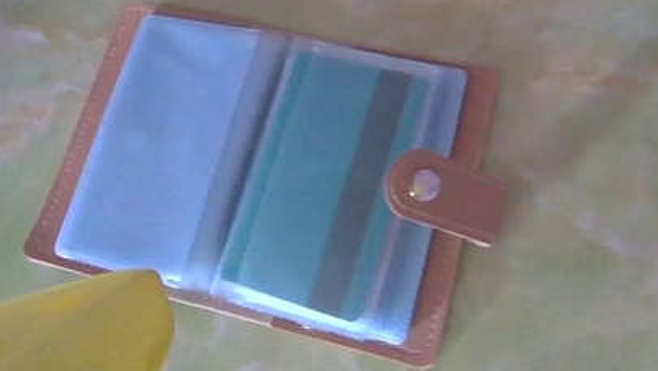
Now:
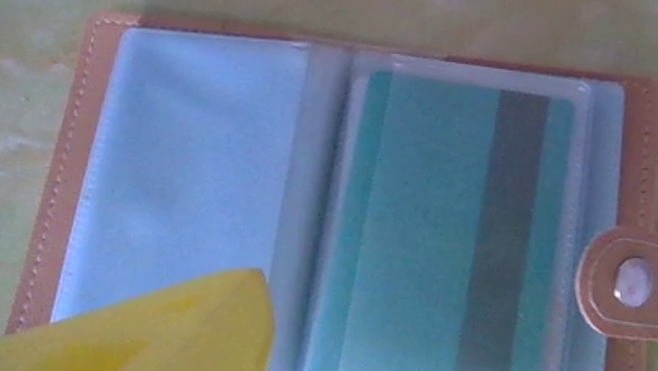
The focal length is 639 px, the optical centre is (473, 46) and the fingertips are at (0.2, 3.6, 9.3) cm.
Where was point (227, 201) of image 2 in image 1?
[193, 131]
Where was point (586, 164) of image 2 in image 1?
[431, 122]
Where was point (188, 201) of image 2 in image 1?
[167, 130]
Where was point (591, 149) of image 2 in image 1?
[436, 112]
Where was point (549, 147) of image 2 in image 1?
[407, 109]
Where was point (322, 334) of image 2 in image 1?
[240, 223]
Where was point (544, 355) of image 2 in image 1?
[383, 248]
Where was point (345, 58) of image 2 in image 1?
[284, 42]
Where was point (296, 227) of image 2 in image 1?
[235, 151]
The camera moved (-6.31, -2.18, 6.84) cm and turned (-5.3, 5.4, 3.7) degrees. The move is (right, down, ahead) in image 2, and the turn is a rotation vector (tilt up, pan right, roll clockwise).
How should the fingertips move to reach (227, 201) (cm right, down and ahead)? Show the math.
Same point in image 1: (193, 131)
Lens distortion: small
With the camera's turn undone = (193, 131) rotated by (5.3, -5.4, -3.7) degrees = (126, 94)
Shift in y = 94 - 201 = -107 px
Pixels from centre = 94 - 46 = 48 px
Depth = (focal length * move down - pixels from centre * move ahead) / shift = (639 * (-2.18) - 48 * 6.84) / (-107) = (-1393.02 - 328.32) / (-107) = -1721.34 / (-107) = 16.1 cm
Right of the camera = (x - centre x) * depth / focal length = (227 - 473) * 16.1 / 639 = -6.2 cm
Down from the camera = (y - centre y) * depth / focal length = (201 - 46) * 16.1 / 639 = 3.9 cm
Offset = (right, down, depth) - fingertips = (-6.2, 3.9, 16.1) - (0.2, 3.6, 9.3) = (-6.4, 0.3, 6.8) cm
If I closed now, would that point be between the fingertips? no
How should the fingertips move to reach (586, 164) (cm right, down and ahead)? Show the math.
Same point in image 1: (431, 122)
Lens distortion: small
With the camera's turn undone = (431, 122) rotated by (5.3, -5.4, -3.7) degrees = (374, 68)
Shift in x = 374 - 586 = -212 px
Pixels from centre = 374 - 473 = -99 px
Depth = (focal length * move right - pixels from centre * move ahead) / shift = (639 * (-6.31) - (-99) * 6.84) / (-212) = (-4032.09 - (-677.16)) / (-212) = -3354.93 / (-212) = 15.8 cm
Right of the camera = (x - centre x) * depth / focal length = (586 - 473) * 15.8 / 639 = 2.8 cm
Down from the camera = (y - centre y) * depth / focal length = (164 - 46) * 15.8 / 639 = 2.9 cm
Offset = (right, down, depth) - fingertips = (2.8, 2.9, 15.8) - (0.2, 3.6, 9.3) = (2.6, -0.7, 6.5) cm
If I closed now, would that point be between the fingertips? no
